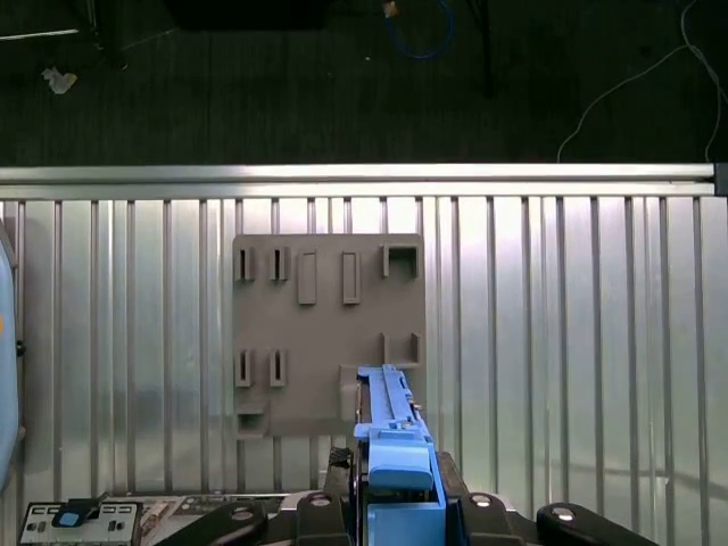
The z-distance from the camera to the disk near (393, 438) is 13.2 cm.
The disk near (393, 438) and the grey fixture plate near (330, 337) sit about 35.4 cm from each other.
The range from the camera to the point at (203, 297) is 49.1 cm.
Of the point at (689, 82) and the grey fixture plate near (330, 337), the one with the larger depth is the point at (689, 82).
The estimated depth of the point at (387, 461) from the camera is 12.0 cm.
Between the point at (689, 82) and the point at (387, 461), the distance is 172.4 cm.
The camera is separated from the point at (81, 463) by 48.4 cm.
